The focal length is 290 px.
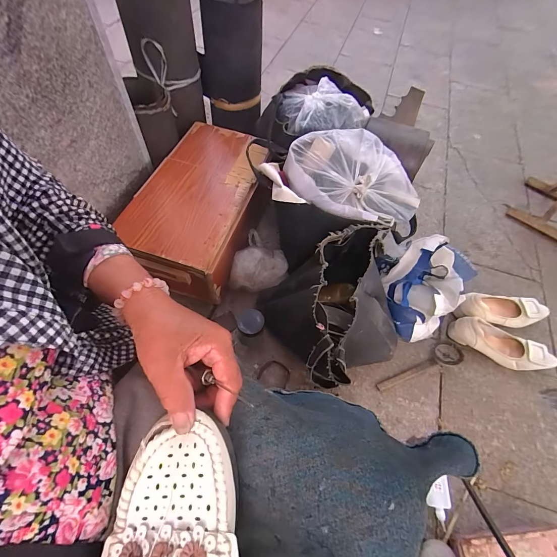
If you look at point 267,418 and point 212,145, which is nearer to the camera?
point 267,418

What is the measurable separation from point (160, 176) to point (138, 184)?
2.71 inches

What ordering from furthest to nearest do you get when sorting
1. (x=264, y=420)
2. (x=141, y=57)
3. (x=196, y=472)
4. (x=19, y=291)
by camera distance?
(x=141, y=57) > (x=264, y=420) > (x=196, y=472) > (x=19, y=291)

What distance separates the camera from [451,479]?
61.2 centimetres

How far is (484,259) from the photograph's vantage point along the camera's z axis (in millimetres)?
899

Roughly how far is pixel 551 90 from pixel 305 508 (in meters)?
1.750

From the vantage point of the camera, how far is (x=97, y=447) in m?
0.222

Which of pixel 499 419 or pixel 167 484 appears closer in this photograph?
pixel 167 484

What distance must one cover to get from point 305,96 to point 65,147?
56.8cm

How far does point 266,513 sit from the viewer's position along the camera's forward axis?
0.235 metres

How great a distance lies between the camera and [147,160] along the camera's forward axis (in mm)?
755

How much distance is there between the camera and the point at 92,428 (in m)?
0.224

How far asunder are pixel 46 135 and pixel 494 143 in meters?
1.440

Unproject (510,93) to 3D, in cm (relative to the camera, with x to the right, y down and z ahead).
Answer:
(98.2, -78.1, 124.5)

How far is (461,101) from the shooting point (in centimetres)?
131.3

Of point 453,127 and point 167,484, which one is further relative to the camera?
point 453,127

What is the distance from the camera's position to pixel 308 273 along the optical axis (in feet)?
1.938

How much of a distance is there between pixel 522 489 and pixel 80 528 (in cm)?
79.8

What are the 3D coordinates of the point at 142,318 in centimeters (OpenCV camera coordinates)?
(-11.0, 3.2, 23.7)

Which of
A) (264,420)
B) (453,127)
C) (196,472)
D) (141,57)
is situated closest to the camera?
(196,472)

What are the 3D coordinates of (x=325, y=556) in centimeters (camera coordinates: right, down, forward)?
(3.6, 21.2, 22.5)

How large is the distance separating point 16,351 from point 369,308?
1.734 feet

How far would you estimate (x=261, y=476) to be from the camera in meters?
0.240
